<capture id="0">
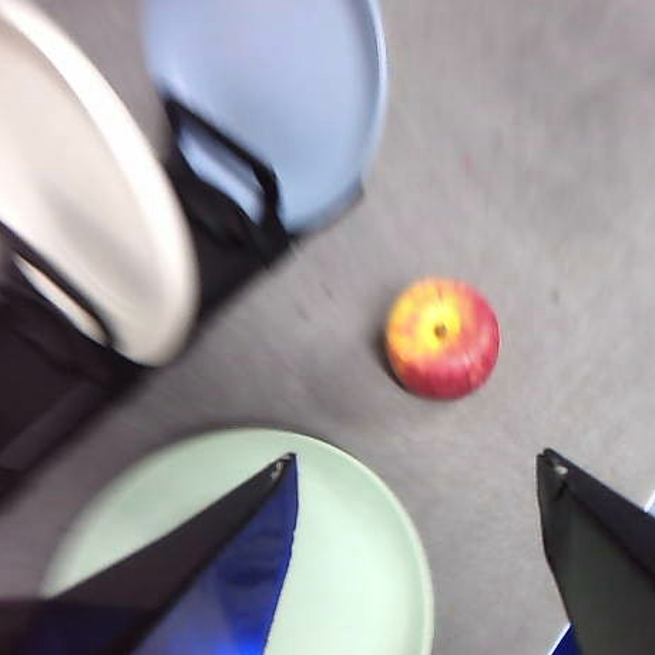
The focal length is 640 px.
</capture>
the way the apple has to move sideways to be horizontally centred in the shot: left.
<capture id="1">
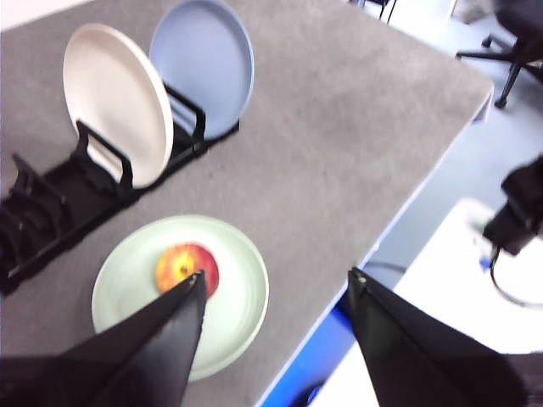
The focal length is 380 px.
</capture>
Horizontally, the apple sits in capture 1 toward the left.
